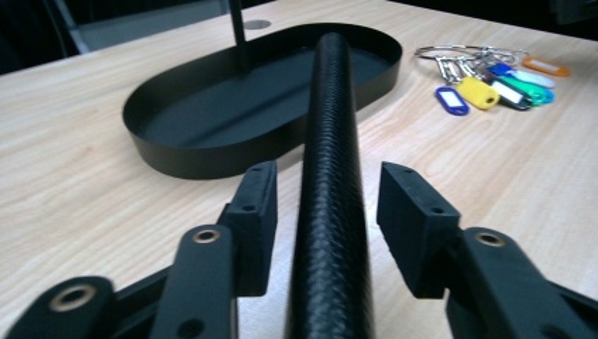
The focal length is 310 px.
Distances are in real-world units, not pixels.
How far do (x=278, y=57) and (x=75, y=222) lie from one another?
11.11 inches

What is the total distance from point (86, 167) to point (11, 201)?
0.166ft

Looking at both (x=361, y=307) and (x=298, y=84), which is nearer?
(x=361, y=307)

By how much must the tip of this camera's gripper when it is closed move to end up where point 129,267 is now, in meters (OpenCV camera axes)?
(-0.110, 0.050, 0.065)

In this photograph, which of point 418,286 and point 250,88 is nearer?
point 418,286

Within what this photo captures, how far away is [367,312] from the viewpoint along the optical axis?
7.1 centimetres

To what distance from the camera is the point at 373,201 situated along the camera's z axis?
0.21m

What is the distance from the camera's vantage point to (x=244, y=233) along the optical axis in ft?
0.23

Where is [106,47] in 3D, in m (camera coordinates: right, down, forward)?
(-0.916, -0.581, 1.441)

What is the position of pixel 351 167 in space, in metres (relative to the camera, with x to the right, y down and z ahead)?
(0.018, -0.001, 0.105)

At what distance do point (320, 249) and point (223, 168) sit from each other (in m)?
0.16

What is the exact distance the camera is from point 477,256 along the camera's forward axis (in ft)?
0.20

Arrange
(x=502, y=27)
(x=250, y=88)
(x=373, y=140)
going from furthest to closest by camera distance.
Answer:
(x=502, y=27) > (x=250, y=88) > (x=373, y=140)

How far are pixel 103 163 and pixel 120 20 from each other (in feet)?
5.05

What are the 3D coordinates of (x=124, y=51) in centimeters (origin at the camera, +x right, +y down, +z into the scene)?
(-24.5, -16.6, 42.6)

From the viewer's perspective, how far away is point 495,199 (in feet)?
0.69

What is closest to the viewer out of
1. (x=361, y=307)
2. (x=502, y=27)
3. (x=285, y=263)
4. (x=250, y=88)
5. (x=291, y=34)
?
(x=361, y=307)

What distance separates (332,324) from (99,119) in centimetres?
32.0

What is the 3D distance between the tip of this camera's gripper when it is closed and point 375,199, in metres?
0.11

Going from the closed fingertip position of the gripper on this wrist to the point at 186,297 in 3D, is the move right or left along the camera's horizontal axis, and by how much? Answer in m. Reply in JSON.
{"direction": "left", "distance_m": 0.028}

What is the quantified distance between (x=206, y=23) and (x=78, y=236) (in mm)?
427

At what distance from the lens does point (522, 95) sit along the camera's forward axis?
0.29m

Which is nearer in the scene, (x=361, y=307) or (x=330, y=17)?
(x=361, y=307)

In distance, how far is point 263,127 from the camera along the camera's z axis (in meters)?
0.28

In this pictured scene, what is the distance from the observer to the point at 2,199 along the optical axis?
8.70 inches

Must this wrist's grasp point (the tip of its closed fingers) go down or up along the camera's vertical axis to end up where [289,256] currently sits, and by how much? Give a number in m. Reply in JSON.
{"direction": "down", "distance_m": 0.044}

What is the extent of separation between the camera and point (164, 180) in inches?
9.14
